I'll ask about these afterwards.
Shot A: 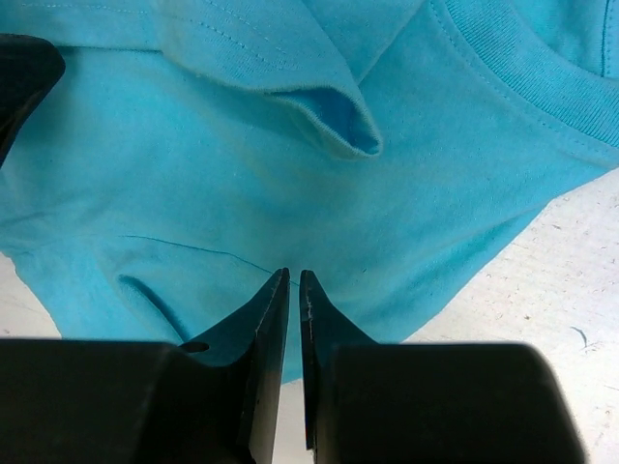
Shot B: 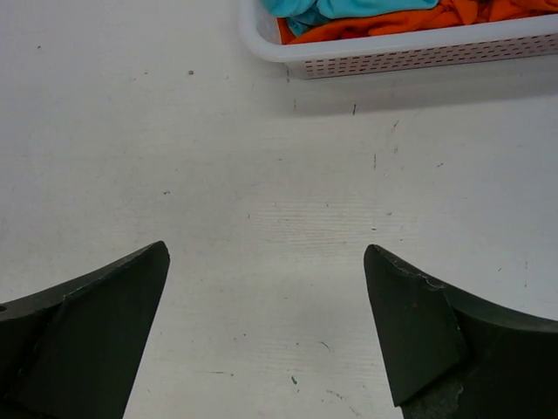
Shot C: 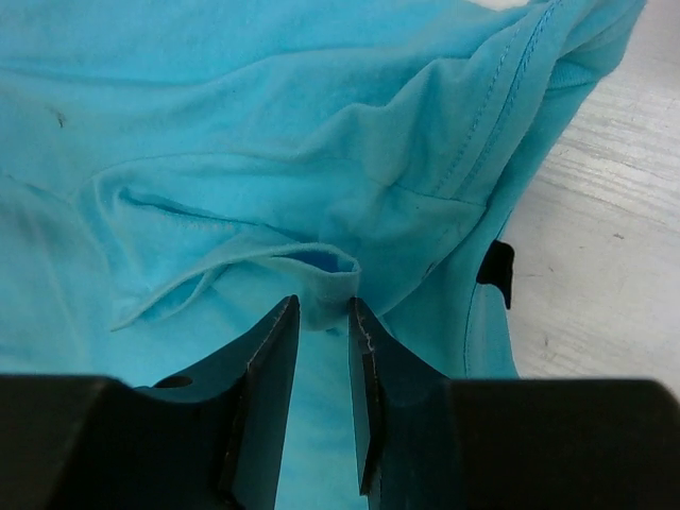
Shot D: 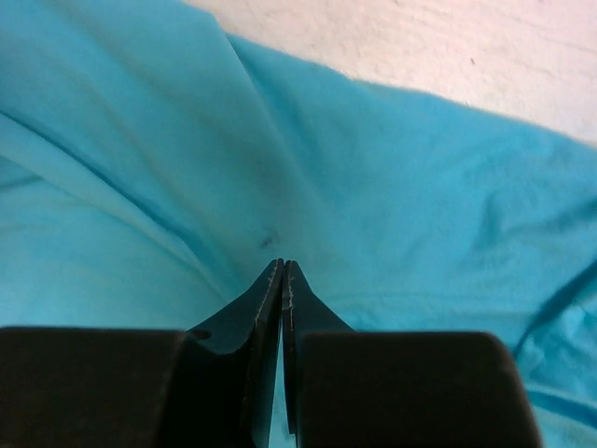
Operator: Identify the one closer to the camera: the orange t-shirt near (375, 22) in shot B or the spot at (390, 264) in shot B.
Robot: The spot at (390, 264) in shot B is closest.
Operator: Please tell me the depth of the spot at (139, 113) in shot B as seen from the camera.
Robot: I'd say 15 inches.
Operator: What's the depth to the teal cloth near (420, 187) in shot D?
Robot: 7 inches.
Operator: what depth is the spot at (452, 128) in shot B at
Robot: The camera is 13 inches from the spot at (452, 128) in shot B.
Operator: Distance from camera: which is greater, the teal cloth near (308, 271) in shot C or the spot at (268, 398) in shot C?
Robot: That's the teal cloth near (308, 271) in shot C.
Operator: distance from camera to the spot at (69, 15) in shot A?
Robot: Its depth is about 5 inches.
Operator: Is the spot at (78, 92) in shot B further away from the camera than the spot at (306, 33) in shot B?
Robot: yes
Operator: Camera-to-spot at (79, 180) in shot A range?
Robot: Roughly 7 inches from the viewpoint.
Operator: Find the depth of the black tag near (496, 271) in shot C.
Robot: Close to 6 inches.
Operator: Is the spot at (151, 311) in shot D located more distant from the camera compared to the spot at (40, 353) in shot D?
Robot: yes
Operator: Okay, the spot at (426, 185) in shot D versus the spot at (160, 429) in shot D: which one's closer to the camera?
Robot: The spot at (160, 429) in shot D is nearer the lens.
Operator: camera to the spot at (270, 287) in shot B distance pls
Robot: The camera is 14 inches from the spot at (270, 287) in shot B.
